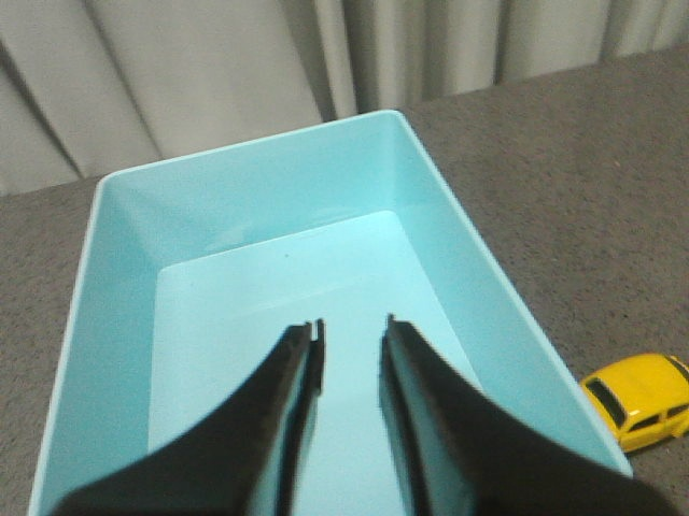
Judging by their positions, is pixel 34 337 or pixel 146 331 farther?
pixel 34 337

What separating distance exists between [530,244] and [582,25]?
325 millimetres

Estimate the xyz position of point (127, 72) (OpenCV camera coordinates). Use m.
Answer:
(-0.223, -0.166, 0.546)

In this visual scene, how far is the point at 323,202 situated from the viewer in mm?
463

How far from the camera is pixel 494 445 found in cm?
6.9

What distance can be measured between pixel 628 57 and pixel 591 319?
1.359 ft

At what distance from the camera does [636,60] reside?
62.8cm

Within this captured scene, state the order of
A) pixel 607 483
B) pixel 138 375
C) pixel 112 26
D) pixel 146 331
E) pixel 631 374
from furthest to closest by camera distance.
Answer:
1. pixel 112 26
2. pixel 146 331
3. pixel 138 375
4. pixel 631 374
5. pixel 607 483

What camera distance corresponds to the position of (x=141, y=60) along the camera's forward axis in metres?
0.539

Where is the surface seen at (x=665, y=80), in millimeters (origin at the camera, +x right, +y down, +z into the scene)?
(355, -171, 590)

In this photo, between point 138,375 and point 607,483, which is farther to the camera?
point 138,375

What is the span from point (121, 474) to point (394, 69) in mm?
588

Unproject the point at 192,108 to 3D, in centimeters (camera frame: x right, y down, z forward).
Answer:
(-16.8, -13.9, 58.3)

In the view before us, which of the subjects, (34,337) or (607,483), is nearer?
(607,483)

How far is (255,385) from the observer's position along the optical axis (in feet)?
0.290

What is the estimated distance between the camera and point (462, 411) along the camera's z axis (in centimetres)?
7.9

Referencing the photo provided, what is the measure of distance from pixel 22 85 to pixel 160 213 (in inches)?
9.15

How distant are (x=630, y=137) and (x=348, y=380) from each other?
0.375 m

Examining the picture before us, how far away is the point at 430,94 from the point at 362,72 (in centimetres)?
9.5

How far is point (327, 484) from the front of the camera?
0.312m

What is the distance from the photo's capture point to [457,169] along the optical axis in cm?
52.1

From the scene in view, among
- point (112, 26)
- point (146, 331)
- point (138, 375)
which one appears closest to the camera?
point (138, 375)

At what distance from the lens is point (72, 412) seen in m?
0.259
